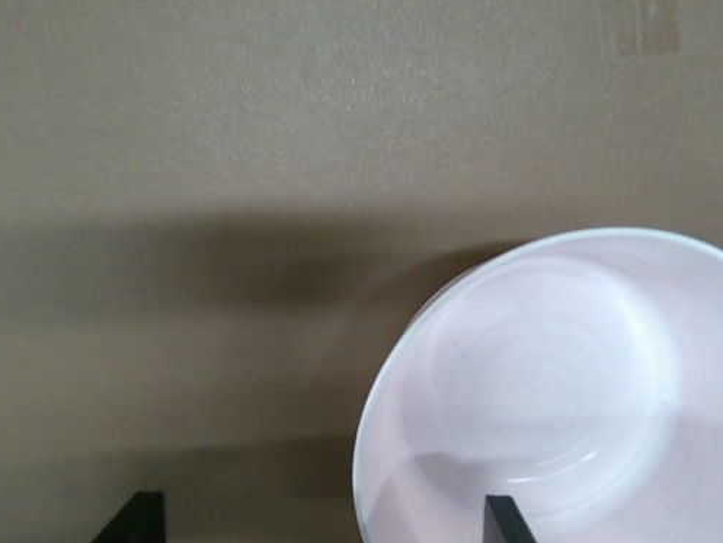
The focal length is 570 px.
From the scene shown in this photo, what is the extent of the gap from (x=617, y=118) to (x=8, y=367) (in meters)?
0.193

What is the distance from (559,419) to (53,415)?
158 millimetres

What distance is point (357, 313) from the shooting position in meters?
0.169

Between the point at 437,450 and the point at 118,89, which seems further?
the point at 437,450

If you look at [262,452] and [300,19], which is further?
[262,452]

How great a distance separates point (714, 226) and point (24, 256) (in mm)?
204

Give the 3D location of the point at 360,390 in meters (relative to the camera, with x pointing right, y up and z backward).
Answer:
(0.000, -0.037, -0.174)

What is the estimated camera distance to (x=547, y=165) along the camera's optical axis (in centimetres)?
16.4

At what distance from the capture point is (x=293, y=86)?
0.155 m

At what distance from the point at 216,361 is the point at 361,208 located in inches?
2.49

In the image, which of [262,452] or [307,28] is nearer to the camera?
[307,28]

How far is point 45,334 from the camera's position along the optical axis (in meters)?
0.164

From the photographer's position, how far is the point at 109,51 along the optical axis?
151 mm

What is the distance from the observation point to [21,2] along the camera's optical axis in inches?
5.81

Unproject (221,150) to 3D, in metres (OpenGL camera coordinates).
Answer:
(-0.039, 0.033, -0.158)

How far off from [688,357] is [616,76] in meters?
0.085

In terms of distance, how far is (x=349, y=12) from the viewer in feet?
0.501

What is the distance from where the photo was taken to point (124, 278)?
0.533 ft

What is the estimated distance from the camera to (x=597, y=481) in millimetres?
183

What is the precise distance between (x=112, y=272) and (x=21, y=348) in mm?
37

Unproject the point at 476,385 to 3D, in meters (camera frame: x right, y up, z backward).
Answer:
(0.036, -0.035, -0.174)
